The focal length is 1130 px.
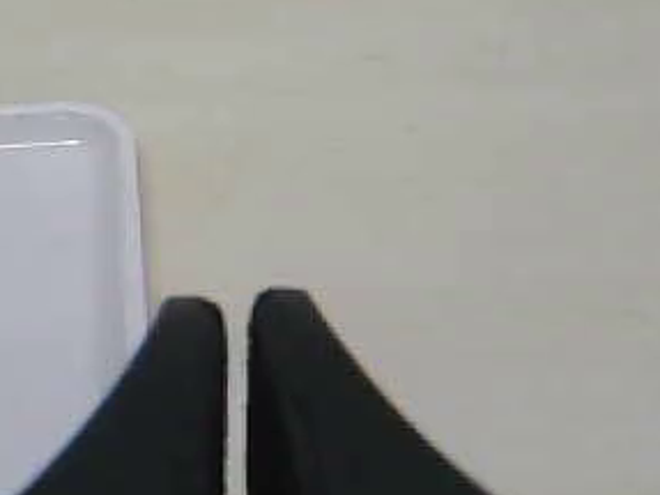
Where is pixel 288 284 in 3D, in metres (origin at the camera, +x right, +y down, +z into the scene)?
(-0.014, 0.013, 0.392)

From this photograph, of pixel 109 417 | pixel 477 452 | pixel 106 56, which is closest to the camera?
pixel 109 417

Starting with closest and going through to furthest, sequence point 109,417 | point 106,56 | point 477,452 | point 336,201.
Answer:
point 109,417 < point 477,452 < point 336,201 < point 106,56

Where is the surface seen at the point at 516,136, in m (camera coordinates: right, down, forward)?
(0.074, -0.045, 0.464)

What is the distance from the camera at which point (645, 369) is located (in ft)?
1.22

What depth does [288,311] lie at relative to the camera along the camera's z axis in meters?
0.11

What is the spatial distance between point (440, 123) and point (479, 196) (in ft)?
0.16

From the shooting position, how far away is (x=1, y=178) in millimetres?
428

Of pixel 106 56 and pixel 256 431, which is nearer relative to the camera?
pixel 256 431

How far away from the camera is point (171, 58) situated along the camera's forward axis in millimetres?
504

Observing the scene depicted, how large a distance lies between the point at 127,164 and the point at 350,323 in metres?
0.10

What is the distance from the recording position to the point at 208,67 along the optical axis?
19.58 inches

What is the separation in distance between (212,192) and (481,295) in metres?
0.11

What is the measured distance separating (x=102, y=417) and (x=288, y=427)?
0.047 feet

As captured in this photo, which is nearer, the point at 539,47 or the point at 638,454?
the point at 638,454

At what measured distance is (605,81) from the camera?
1.629ft

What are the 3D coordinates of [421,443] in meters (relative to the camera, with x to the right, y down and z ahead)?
(0.007, 0.014, 0.089)

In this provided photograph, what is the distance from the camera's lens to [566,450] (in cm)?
34.6

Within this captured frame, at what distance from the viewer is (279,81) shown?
491 mm

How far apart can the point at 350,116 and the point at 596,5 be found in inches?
6.00

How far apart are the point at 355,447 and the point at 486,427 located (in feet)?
0.89

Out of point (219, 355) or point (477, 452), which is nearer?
point (219, 355)

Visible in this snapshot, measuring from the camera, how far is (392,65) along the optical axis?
503 millimetres
